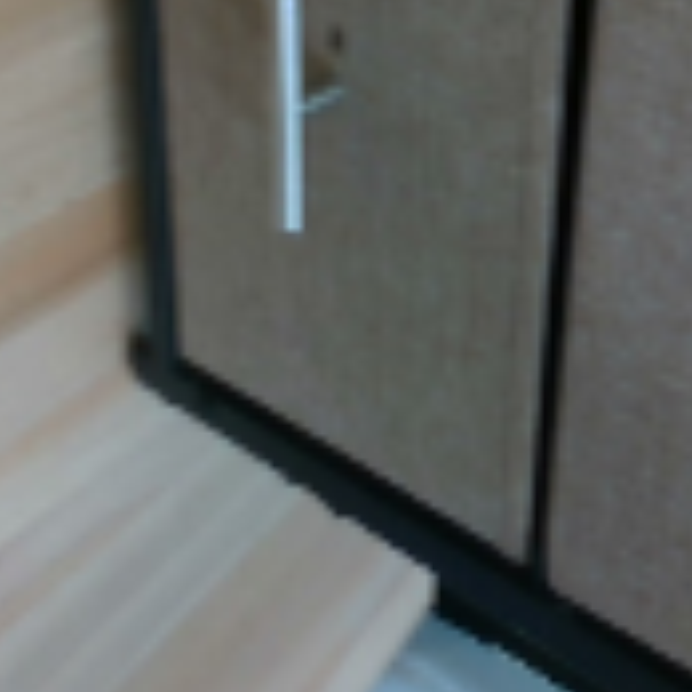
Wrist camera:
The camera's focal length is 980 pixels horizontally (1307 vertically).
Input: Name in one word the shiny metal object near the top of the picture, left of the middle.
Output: Handle
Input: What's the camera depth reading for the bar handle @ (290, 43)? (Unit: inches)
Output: The bar handle @ (290, 43) appears at a camera distance of 15.3 inches.
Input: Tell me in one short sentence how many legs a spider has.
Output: A spider has eight legs.
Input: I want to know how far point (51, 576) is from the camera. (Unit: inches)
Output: Along the camera's viewing axis, point (51, 576) is 19.9 inches out.
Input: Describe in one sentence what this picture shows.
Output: A blurry close-up shows brownish-grey panels with dark edging, one with a slim metal bar handle, next to pale striped wooden surfaces.
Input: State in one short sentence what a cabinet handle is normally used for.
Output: It is used to pull a door or drawer open and push it closed.
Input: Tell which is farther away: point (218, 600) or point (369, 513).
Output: Measured from the camera, the farther of point (218, 600) and point (369, 513) is point (218, 600).
